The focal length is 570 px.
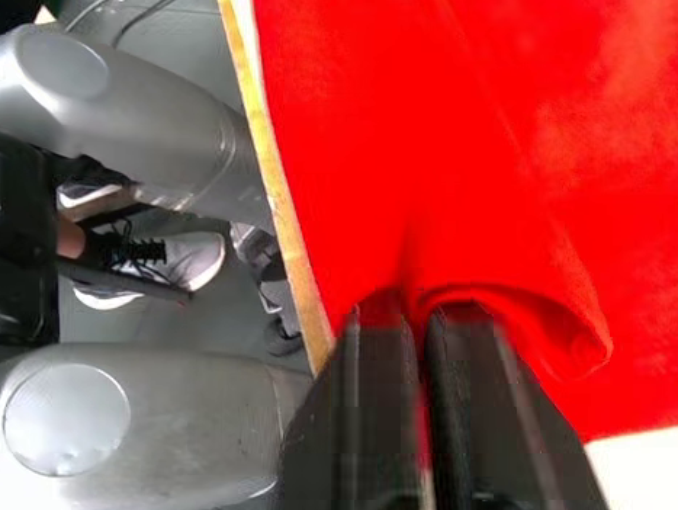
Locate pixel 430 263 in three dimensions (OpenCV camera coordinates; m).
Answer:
(0.014, 0.001, 0.089)

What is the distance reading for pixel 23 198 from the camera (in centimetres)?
31.4

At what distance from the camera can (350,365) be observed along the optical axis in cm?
7.1

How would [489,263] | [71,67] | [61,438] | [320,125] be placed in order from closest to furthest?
[489,263], [320,125], [61,438], [71,67]

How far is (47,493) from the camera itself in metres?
0.267

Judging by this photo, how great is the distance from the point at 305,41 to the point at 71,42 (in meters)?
0.311

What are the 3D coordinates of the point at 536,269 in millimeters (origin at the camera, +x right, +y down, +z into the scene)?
(31, 2, 88)

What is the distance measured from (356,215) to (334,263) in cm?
1.1

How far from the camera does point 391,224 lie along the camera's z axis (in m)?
0.107

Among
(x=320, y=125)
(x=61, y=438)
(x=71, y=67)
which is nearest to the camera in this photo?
(x=320, y=125)

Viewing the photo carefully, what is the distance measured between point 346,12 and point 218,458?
0.826ft

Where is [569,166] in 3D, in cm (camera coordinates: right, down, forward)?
(5.5, -2.1, 13.3)

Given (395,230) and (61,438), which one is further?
(61,438)

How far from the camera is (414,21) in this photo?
6.10 inches

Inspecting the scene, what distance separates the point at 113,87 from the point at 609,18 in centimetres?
34.2

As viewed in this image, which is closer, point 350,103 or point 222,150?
point 350,103

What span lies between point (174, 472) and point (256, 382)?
0.075m

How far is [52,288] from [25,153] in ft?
0.255

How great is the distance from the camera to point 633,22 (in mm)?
149

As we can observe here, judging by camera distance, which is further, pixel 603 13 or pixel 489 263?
pixel 603 13

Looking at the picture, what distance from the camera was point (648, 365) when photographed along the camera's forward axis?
101 mm

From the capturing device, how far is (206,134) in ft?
1.495

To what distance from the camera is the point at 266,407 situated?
13.98 inches
